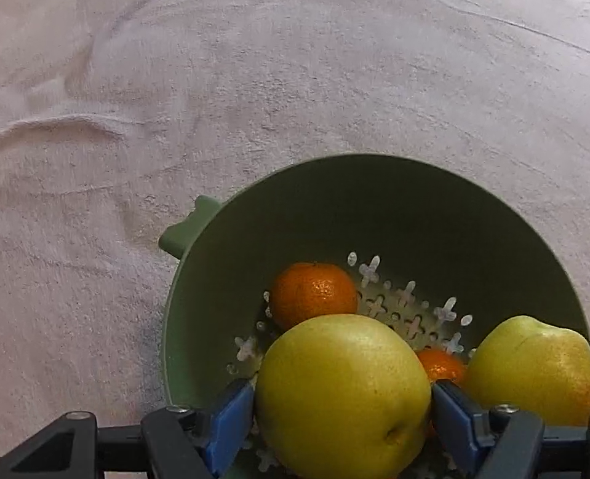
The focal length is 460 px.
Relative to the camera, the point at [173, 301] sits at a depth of 18 cm.
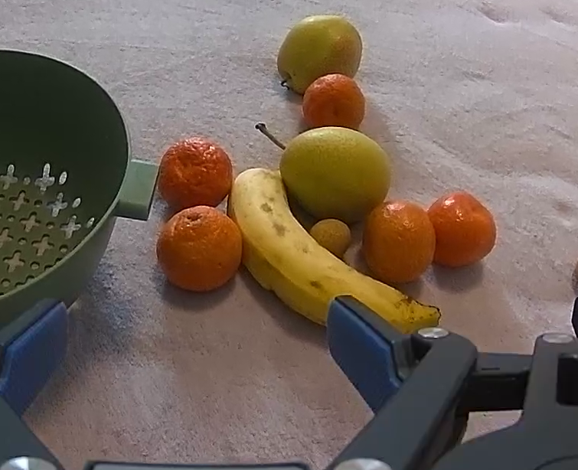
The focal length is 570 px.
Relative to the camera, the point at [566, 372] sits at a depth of 9 cm.
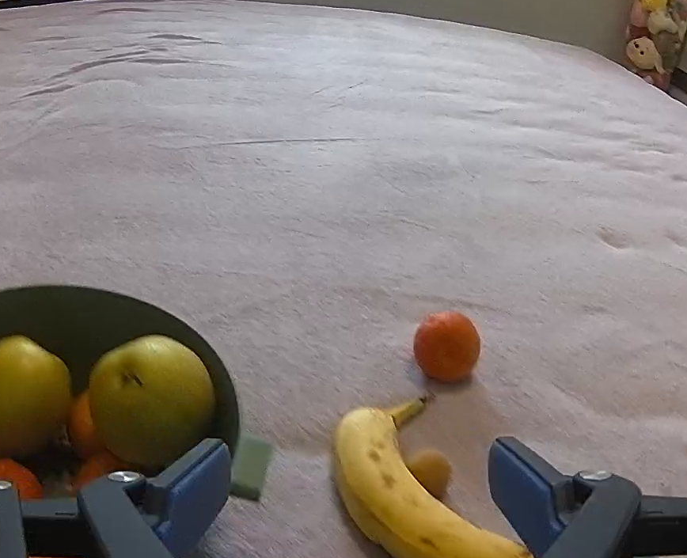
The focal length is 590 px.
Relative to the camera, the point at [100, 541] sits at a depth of 8 cm.
